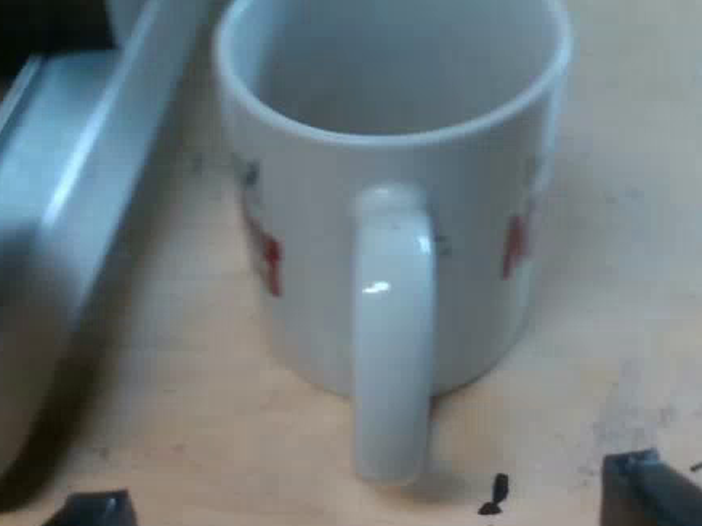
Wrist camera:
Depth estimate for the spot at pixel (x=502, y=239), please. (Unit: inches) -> About 9 in.
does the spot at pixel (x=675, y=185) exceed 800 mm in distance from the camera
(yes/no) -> No.
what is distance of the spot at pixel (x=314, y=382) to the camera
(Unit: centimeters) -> Approximately 28 cm.
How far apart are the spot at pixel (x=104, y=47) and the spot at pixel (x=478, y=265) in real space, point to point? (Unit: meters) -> 0.14 m
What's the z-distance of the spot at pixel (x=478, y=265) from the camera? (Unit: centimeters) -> Approximately 24 cm.
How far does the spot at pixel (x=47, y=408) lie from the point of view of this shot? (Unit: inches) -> Depth: 11 in.
